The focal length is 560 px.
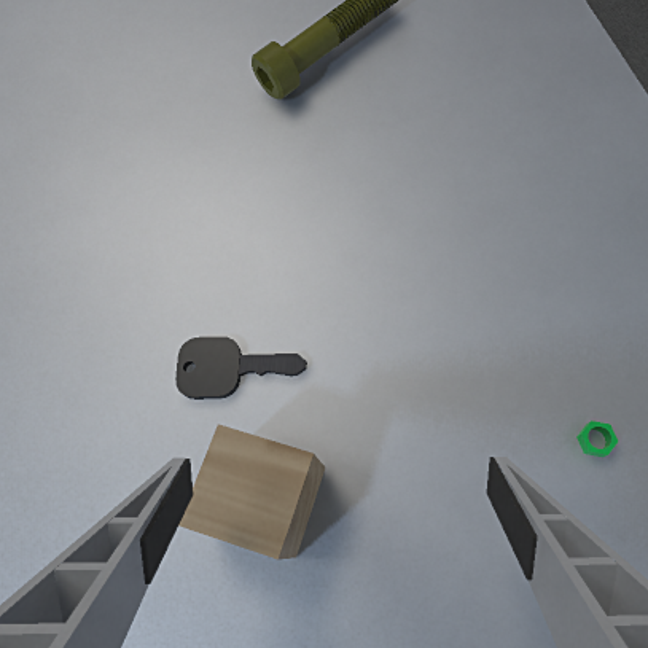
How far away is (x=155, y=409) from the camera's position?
7.40 inches

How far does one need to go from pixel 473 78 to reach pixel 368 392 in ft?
0.450

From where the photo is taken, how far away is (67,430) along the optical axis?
0.619 ft

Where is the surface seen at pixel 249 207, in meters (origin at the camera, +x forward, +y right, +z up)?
(0.214, -0.028, 0.044)

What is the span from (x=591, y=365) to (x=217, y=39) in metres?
0.204

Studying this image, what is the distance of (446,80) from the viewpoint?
0.745 ft

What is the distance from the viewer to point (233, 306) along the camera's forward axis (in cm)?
19.9

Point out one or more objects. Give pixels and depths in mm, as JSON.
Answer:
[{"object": "bolt", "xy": [322, 37], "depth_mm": 224}, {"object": "key", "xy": [226, 366], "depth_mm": 187}, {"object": "block", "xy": [253, 492], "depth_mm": 146}, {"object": "nut", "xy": [604, 432], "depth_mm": 165}]

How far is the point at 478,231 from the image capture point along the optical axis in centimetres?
19.9

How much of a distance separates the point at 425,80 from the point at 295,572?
0.627ft

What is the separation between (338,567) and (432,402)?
2.31 inches

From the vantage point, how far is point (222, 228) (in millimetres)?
212

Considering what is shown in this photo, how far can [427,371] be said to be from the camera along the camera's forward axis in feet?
0.596

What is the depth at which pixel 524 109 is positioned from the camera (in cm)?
21.8

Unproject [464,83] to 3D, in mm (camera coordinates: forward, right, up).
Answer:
(225, 57, 97)
